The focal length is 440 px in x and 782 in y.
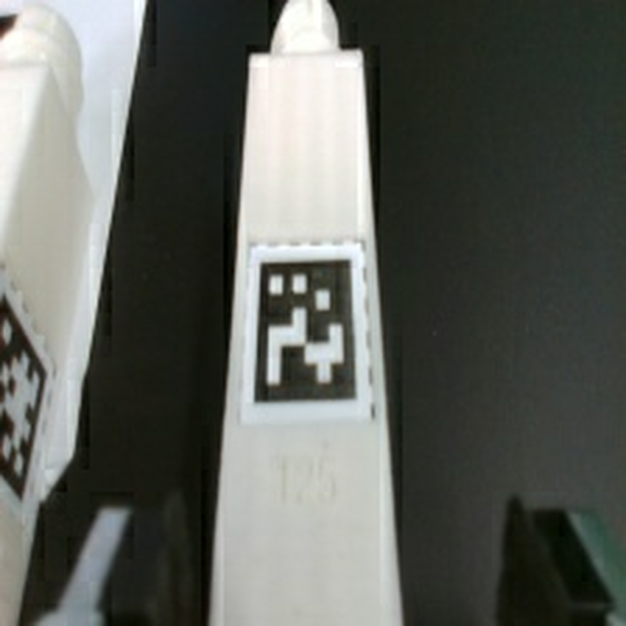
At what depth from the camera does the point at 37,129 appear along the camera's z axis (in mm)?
114

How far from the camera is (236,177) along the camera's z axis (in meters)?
0.149

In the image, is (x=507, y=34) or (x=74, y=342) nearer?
(x=74, y=342)

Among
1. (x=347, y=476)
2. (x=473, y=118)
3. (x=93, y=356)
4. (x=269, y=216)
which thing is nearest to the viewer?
(x=347, y=476)

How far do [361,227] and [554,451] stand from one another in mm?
61

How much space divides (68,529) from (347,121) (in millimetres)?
89

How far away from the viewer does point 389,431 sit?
116 mm

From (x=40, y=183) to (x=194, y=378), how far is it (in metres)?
0.048

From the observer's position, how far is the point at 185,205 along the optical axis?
0.476ft

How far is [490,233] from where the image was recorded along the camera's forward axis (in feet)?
0.455

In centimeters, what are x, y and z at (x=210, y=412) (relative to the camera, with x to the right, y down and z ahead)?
(-2.9, 1.6, 11.8)

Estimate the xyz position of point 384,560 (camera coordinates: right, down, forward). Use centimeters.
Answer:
(1.1, 2.4, 7.3)

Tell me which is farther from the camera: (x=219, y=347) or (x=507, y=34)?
(x=507, y=34)

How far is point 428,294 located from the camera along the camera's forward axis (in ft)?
0.428

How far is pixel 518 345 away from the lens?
0.124 meters

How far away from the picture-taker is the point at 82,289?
0.133 meters

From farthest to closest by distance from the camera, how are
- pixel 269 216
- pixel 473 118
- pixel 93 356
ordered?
pixel 473 118, pixel 93 356, pixel 269 216

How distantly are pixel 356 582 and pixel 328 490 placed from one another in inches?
0.40

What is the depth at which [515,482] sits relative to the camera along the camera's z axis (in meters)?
0.110

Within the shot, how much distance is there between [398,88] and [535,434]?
0.279ft

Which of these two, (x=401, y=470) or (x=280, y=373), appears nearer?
(x=280, y=373)

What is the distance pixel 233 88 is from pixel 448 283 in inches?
3.50

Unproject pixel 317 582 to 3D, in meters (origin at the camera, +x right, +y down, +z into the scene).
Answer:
(0.000, 0.025, 0.072)
